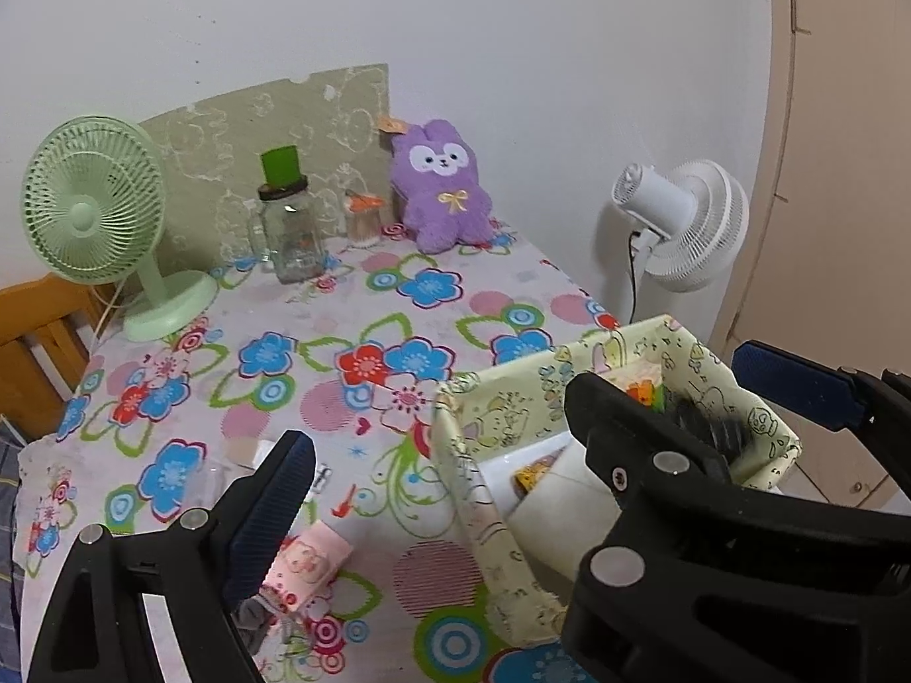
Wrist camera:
> width check, the purple plush bunny vs 200 mm: is it wider
(Y/N)
N
> How far is the yellow cartoon-print storage box from where the picture was taken?
It's roughly 262 mm from the lens.
> Give me the range from the camera to the purple plush bunny.
565 mm.
